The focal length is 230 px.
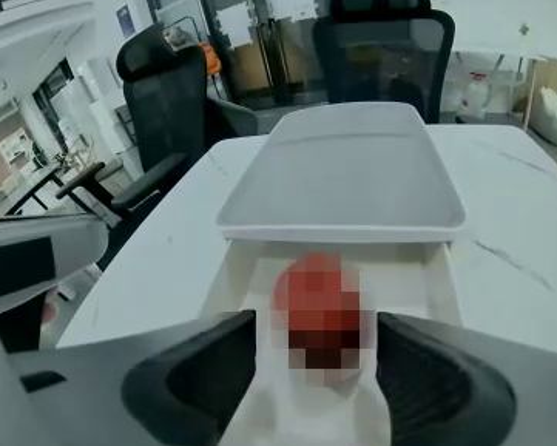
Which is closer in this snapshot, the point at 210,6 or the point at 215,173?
the point at 215,173

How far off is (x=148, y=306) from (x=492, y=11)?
3.278 meters

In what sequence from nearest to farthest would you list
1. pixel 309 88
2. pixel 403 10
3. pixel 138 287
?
pixel 138 287 < pixel 403 10 < pixel 309 88

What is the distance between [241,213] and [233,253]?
0.106 ft

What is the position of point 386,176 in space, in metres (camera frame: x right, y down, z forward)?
(0.087, -0.037, 0.172)

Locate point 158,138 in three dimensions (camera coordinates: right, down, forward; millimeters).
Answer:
(-500, -335, 886)

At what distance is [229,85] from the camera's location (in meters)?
3.047

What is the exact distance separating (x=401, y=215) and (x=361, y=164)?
72 millimetres

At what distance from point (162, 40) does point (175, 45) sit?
2609mm

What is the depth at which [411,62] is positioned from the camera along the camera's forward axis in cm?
60.7

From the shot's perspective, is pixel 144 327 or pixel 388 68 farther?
pixel 388 68

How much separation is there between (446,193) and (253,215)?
14.7cm

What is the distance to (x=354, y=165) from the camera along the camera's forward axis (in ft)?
0.638

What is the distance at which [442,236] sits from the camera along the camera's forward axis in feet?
0.397

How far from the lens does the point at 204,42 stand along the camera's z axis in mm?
2555

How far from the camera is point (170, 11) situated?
2477 millimetres

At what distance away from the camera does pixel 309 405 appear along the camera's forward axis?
0.430 feet

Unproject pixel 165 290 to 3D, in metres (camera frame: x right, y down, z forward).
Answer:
(-0.132, 0.079, 0.263)

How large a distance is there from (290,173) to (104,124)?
181.07 inches

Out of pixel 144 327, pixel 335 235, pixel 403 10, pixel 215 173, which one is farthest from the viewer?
pixel 403 10

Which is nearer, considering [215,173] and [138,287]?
[138,287]

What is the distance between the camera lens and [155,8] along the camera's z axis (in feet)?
8.229

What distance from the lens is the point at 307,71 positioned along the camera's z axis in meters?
2.591
